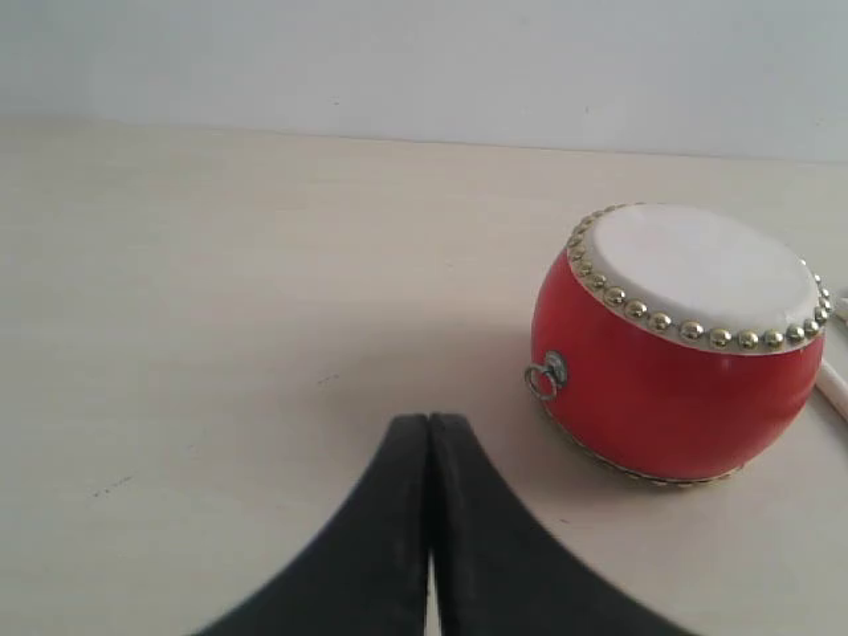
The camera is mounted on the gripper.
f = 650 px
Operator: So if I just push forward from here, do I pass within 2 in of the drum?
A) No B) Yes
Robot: A
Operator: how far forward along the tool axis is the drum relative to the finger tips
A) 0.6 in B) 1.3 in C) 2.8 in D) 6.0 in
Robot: D
